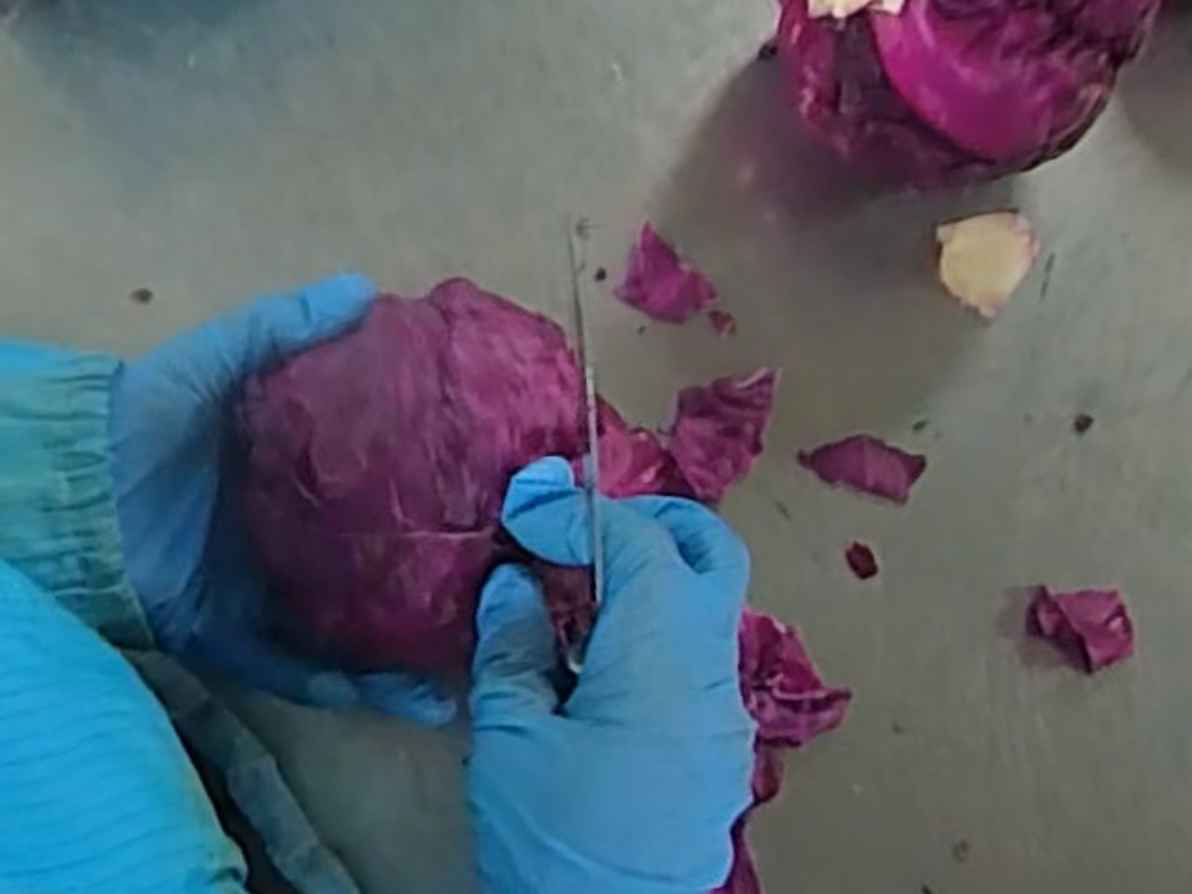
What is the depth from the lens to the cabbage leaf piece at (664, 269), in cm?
47.0
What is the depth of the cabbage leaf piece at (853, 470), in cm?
45.5
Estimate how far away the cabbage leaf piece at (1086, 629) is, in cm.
43.9
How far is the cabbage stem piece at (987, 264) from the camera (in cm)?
47.3
